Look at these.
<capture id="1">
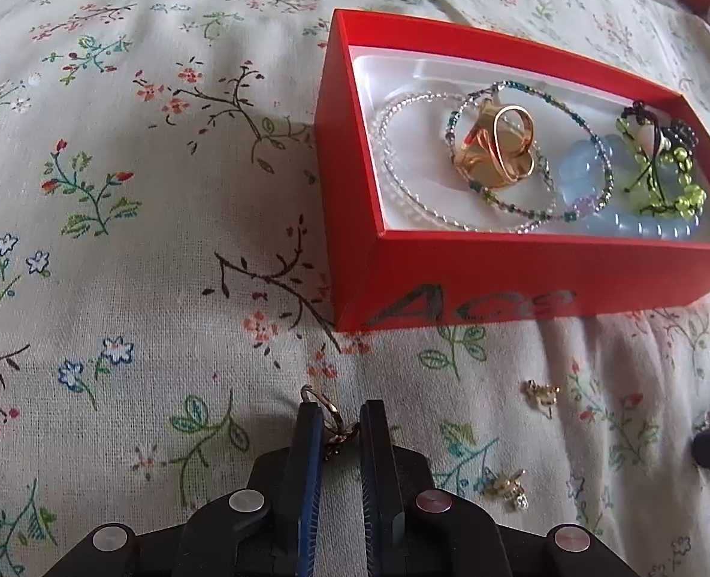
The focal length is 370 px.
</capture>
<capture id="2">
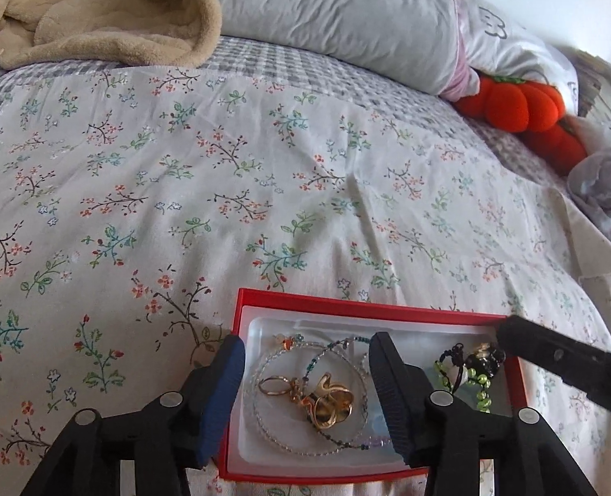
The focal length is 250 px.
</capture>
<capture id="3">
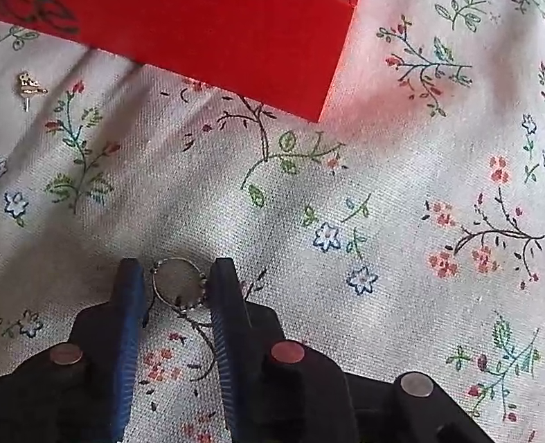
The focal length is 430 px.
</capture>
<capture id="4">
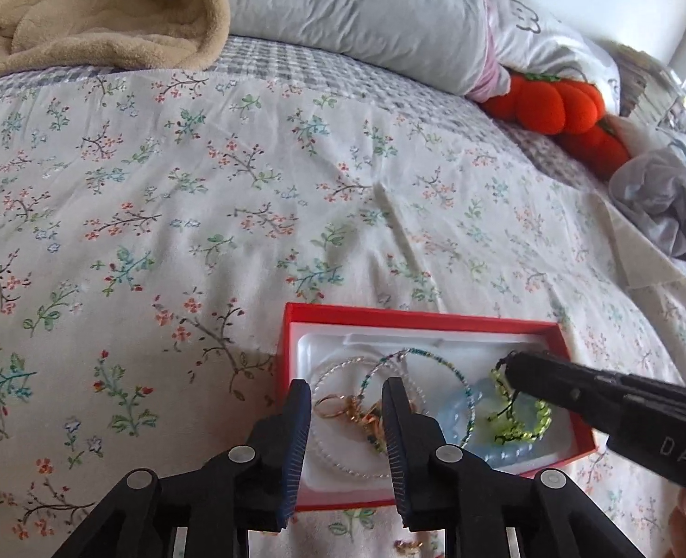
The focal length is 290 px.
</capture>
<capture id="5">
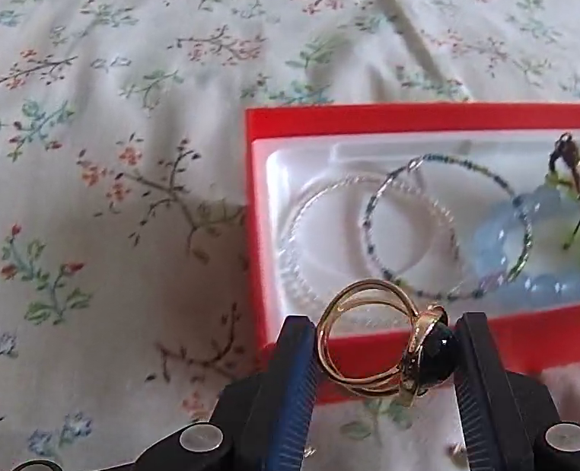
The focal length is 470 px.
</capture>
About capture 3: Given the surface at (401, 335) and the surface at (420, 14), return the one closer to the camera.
Going with the surface at (401, 335).

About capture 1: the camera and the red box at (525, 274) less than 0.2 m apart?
yes

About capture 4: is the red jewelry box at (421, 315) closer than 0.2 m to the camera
yes

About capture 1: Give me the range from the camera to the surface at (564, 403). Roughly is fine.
0.14 m, roughly.

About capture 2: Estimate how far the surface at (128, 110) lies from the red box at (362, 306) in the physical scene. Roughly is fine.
Straight line: 0.35 m.

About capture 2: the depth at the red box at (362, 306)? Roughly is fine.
0.16 m from the camera.

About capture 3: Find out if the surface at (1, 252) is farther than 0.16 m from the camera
no

